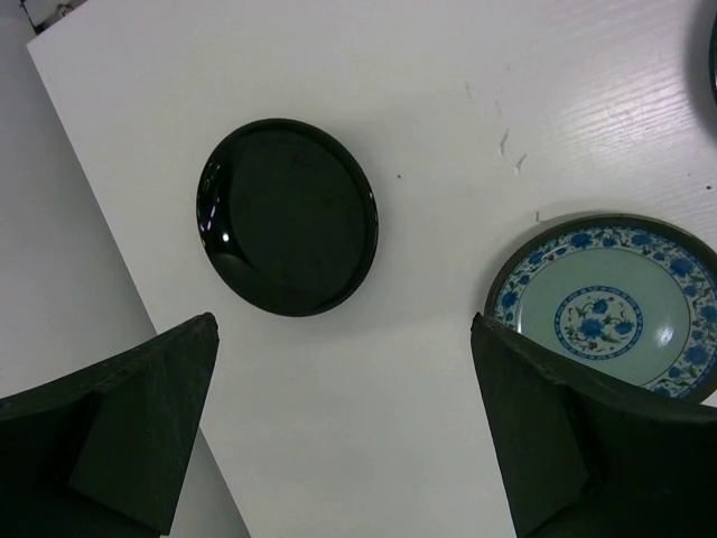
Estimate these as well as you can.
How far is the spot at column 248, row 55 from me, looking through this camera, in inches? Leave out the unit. 12.6
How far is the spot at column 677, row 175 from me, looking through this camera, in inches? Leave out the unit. 10.3
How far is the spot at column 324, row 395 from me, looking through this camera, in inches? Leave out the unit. 15.1
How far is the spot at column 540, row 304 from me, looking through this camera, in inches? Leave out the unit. 11.9
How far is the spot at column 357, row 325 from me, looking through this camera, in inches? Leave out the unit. 14.0
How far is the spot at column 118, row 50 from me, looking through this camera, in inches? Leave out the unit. 13.8
